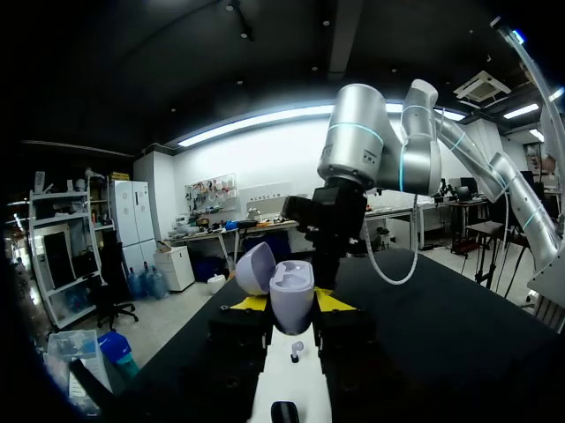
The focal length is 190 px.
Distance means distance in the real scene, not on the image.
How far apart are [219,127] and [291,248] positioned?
242.2cm

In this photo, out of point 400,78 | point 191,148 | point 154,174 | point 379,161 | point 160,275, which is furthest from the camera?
point 191,148

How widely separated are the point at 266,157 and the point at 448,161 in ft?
12.191

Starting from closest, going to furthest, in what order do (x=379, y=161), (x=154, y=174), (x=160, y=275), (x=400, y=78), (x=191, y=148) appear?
(x=379, y=161) < (x=160, y=275) < (x=400, y=78) < (x=154, y=174) < (x=191, y=148)

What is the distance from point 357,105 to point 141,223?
3.560 meters

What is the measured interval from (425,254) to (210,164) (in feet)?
13.342

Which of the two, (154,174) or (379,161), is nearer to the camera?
(379,161)

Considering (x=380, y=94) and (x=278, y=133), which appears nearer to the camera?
(x=380, y=94)

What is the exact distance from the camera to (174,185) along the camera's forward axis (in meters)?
3.342

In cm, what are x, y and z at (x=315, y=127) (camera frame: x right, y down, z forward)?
(35.9, -169.5, 302.3)

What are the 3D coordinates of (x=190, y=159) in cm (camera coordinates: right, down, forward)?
(-219.1, -129.1, 328.4)

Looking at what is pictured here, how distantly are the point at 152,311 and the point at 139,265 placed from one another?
1064mm

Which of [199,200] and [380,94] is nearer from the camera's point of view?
[380,94]

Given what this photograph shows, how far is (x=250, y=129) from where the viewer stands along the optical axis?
3120mm

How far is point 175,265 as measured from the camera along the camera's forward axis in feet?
7.144

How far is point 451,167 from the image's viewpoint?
276.1 centimetres

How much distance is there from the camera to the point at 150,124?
2674mm

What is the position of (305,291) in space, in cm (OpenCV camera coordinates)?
(0.5, 3.5, 8.9)

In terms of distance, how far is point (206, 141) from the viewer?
3.226 meters

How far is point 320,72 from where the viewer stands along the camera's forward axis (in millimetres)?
2406

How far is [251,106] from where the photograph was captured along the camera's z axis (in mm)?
2671

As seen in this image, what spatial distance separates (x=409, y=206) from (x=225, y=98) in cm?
367.7

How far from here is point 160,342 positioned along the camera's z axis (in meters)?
1.077
